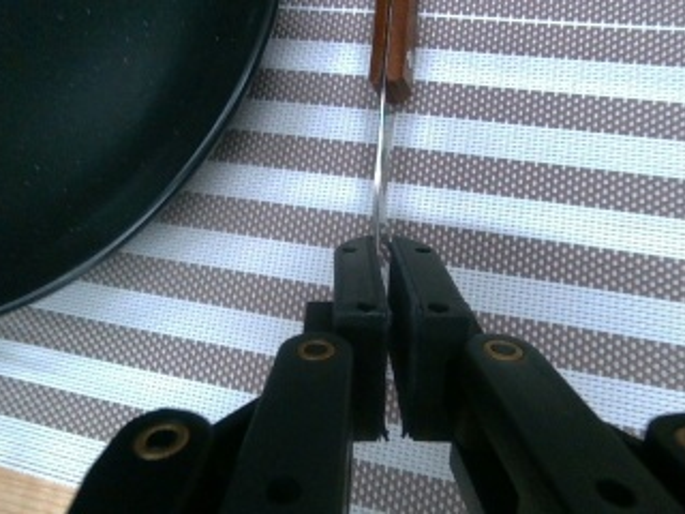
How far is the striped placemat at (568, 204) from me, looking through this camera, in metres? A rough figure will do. Maybe 0.13m.
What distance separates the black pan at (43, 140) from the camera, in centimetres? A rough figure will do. Roughly 15cm.
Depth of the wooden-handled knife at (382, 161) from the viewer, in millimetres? Roughly 141mm.
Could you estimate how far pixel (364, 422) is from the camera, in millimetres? Looks like 81mm.
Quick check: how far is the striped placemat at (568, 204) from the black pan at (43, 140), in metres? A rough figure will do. 0.16m
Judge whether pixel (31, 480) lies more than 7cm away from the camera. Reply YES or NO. YES
